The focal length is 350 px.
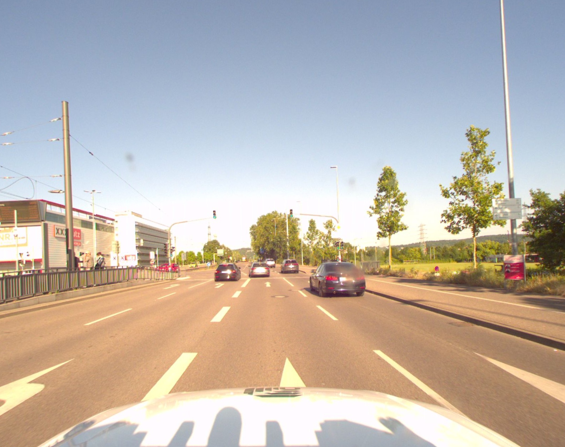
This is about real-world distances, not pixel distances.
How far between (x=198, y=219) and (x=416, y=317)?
1124 inches

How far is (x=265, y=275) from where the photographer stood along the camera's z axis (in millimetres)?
30967

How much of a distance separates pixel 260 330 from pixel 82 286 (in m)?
11.4

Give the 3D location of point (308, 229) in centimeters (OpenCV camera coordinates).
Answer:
(454, 123, 6306)

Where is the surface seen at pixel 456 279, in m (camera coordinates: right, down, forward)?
(7.96, 2.59, 16.15)

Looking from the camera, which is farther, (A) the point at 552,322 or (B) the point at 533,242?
(B) the point at 533,242

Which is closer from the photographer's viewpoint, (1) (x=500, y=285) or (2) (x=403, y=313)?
(2) (x=403, y=313)

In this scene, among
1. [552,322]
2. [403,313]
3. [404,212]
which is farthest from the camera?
[404,212]

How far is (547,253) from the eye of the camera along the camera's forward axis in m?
41.5

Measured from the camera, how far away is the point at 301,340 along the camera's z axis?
254 inches

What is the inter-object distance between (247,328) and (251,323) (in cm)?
58

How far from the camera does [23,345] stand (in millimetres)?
6329

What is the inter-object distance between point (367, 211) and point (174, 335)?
24241 mm

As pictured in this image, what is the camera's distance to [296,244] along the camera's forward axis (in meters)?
75.2

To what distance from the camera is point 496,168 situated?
17.9m

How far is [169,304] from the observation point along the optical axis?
12.5 meters

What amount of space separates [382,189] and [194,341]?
24661mm

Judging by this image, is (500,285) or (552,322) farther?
(500,285)

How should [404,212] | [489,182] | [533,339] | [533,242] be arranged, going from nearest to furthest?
1. [533,339]
2. [489,182]
3. [404,212]
4. [533,242]

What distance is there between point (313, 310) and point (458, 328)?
413 cm

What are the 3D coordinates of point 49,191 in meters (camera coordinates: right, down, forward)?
(-10.48, -1.39, 15.26)

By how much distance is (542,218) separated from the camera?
45.5 meters

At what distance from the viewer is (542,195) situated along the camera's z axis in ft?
145
